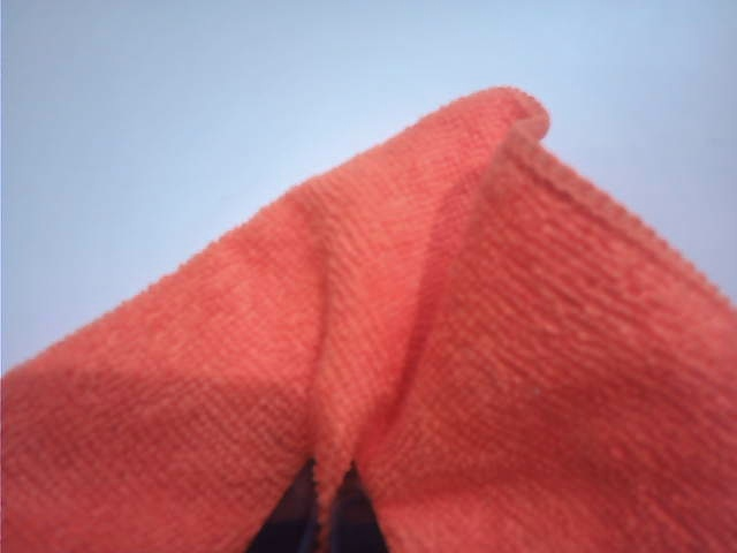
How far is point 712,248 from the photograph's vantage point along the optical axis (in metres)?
0.152

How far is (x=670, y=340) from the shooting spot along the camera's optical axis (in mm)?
85

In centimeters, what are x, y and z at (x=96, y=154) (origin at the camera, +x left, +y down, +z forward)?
(7.5, -3.3, 14.0)

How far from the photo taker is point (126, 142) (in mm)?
142

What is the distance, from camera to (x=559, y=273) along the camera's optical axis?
0.309 ft

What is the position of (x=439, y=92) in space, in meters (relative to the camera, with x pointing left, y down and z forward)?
(-0.018, -0.054, 0.152)

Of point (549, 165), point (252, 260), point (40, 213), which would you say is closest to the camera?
point (549, 165)

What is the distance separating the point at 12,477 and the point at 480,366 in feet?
0.308

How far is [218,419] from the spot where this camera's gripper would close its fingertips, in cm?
2.7

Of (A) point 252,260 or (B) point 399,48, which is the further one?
(B) point 399,48

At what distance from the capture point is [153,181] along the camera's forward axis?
141 millimetres

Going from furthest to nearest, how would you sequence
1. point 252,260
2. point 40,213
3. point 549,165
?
1. point 40,213
2. point 252,260
3. point 549,165

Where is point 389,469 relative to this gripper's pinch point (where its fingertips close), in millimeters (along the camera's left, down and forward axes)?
(-12, 0, 9)

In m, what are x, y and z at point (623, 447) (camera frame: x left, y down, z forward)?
(-0.043, 0.030, 0.092)

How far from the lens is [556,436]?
0.099 m

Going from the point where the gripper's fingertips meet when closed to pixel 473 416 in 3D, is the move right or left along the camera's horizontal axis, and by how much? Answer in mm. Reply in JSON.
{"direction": "right", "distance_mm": 28}

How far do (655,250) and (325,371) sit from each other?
0.064 metres

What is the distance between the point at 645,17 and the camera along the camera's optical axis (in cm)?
16.0

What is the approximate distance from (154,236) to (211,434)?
0.198 feet

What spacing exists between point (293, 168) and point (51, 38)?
0.076 metres

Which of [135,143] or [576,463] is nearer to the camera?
[576,463]

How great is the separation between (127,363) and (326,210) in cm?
5.1

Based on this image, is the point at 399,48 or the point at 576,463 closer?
the point at 576,463

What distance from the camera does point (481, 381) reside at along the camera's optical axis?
10.3cm

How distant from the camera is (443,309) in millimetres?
111
